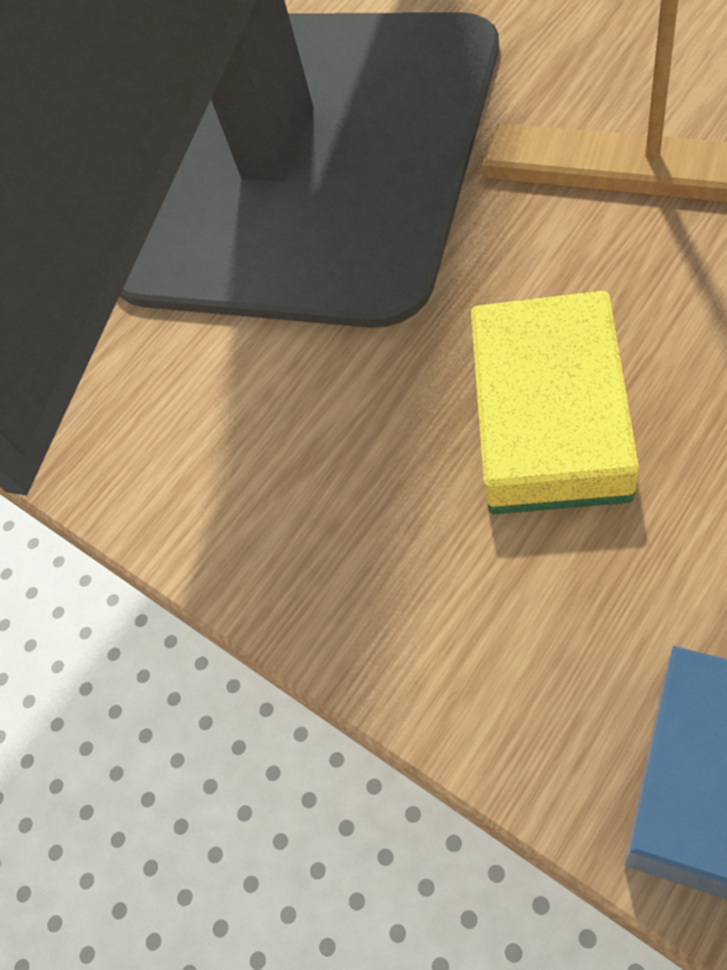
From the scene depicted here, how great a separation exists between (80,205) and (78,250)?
0.01 m

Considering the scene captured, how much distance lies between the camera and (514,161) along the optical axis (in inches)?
18.07

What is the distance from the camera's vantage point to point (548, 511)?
1.236 feet

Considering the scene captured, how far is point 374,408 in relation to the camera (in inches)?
16.41

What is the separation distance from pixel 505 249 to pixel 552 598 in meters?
0.18

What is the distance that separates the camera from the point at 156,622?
3.774ft

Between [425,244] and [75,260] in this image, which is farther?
[425,244]

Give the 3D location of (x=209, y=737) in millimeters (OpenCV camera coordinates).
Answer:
(-176, 288, 1067)

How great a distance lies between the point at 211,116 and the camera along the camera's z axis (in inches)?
20.51

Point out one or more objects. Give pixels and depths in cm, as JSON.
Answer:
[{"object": "sponge", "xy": [552, 404], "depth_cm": 37.0}]

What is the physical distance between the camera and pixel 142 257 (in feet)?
1.56

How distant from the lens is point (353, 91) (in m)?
0.51

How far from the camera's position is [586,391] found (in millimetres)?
370

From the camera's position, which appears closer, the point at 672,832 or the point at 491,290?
the point at 672,832

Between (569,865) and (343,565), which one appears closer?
(569,865)

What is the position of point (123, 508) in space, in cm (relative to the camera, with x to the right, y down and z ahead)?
(-10.7, 1.0, 41.5)

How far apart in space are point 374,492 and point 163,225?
0.644 feet

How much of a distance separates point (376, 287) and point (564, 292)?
0.285 feet
